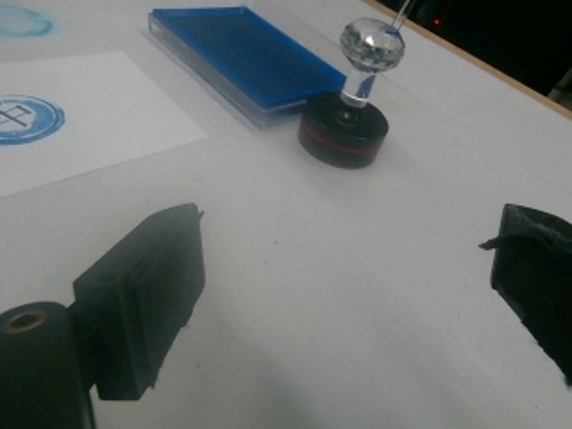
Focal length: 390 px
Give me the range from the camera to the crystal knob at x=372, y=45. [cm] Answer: 19
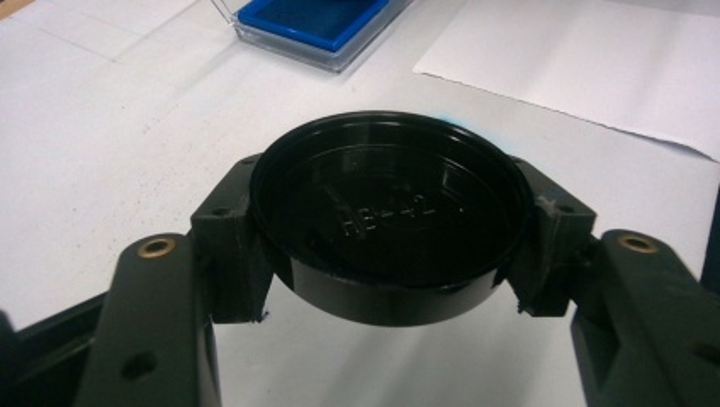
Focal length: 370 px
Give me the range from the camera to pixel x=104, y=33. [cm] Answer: 28
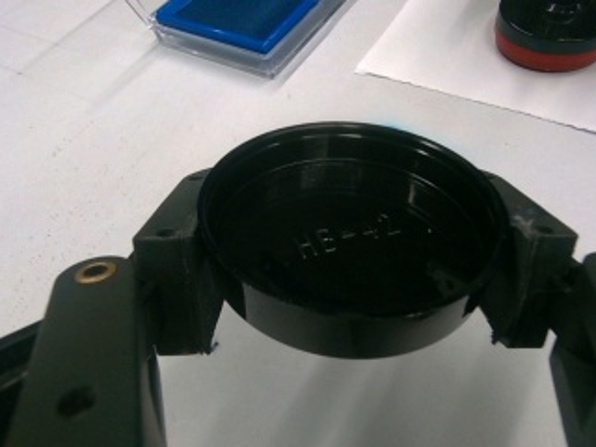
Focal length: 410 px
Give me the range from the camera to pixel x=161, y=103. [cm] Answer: 22
